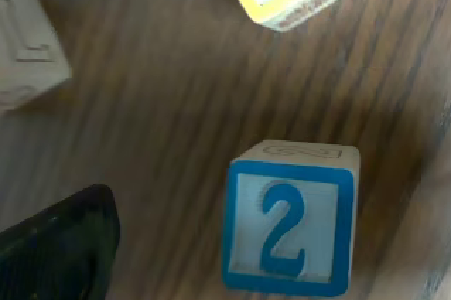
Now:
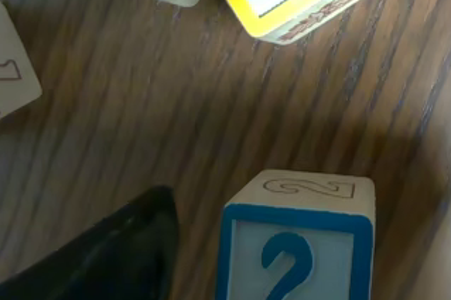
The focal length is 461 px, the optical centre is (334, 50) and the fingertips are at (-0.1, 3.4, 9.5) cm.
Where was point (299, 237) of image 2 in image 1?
[293, 187]
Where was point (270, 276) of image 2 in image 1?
[270, 220]
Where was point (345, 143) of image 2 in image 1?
[335, 117]
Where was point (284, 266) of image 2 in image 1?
[281, 212]
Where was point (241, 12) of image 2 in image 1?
[245, 2]
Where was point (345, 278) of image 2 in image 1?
[332, 221]
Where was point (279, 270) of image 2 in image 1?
[277, 216]
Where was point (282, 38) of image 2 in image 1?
[280, 25]
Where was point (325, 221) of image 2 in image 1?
[315, 174]
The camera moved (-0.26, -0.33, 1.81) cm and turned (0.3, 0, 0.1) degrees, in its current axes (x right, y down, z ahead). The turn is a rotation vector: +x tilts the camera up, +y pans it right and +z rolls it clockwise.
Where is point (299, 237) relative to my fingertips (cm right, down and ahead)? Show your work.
Same point in image 1: (293, 187)
Lens distortion: small
Without the rotation = (293, 187) rotated by (-0.3, 0, -0.1) degrees = (293, 190)
Disparity in y = 190 - 237 = -47 px
Pixels from centre = 190 - 50 = 140 px
Depth = (focal length * move down - pixels from centre * move ahead) / disparity = (461 * (-0.33) - 140 * 1.81) / (-47) = (-152.13 - 253.4) / (-47) = -405.53 / (-47) = 8.6 cm
Right of the camera = (x - centre x) * depth / focal length = (299 - 334) * 8.6 / 461 = -0.7 cm
Down from the camera = (y - centre y) * depth / focal length = (237 - 50) * 8.6 / 461 = 3.5 cm
From the fingertips = (right, down, depth) - fingertips = (-0.7, 3.5, 8.6) - (-0.1, 3.4, 9.5) = (-0.6, 0.1, -0.9) cm
Would the fingertips close on that exact spot? yes
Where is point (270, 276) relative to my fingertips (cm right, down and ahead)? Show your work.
Same point in image 1: (270, 220)
Lens distortion: small
Without the rotation = (270, 220) rotated by (-0.3, 0, -0.1) degrees = (270, 223)
Disparity in y = 223 - 276 = -53 px
Pixels from centre = 223 - 50 = 173 px
Depth = (focal length * move down - pixels from centre * move ahead) / disparity = (461 * (-0.33) - 173 * 1.81) / (-53) = (-152.13 - 313.13) / (-53) = -465.26 / (-53) = 8.8 cm
Right of the camera = (x - centre x) * depth / focal length = (270 - 334) * 8.8 / 461 = -1.2 cm
Down from the camera = (y - centre y) * depth / focal length = (276 - 50) * 8.8 / 461 = 4.3 cm
From the fingertips = (right, down, depth) - fingertips = (-1.2, 4.3, 8.8) - (-0.1, 3.4, 9.5) = (-1.1, 0.9, -0.7) cm
Would the fingertips close on that exact spot? yes
